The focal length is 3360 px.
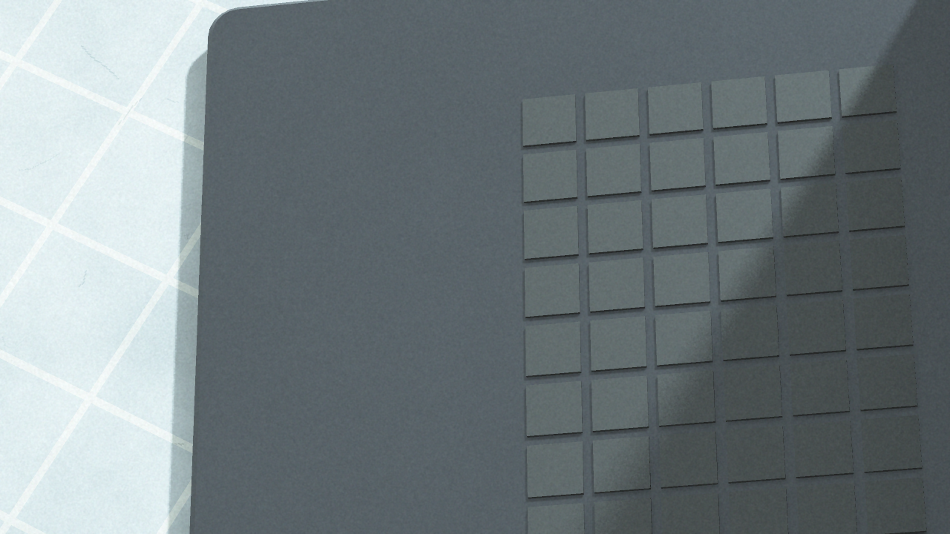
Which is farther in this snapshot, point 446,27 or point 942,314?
point 446,27

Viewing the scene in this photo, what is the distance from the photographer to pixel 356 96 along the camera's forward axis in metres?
1.02

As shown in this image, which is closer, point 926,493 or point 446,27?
point 926,493

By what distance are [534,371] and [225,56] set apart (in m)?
0.15

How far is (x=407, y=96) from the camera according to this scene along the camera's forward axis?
1.02m

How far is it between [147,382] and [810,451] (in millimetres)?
202

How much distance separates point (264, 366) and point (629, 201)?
4.63 inches

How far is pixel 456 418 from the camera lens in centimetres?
96.6

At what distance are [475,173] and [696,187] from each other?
6.7 centimetres

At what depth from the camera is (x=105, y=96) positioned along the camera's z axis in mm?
1052

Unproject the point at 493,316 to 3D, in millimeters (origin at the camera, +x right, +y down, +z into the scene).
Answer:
(5, 14, 978)

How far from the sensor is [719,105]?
0.99 meters

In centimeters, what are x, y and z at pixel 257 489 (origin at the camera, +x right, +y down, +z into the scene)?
(-6.3, 6.4, 96.7)

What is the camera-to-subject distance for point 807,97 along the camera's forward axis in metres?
0.99

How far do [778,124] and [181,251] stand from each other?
18.5 centimetres

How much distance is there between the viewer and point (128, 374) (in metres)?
1.00

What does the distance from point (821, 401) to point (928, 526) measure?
0.159 ft

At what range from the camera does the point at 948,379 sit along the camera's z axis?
0.94 m

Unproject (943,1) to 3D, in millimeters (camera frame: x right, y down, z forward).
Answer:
(139, -79, 999)

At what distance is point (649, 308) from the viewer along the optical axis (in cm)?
97.0
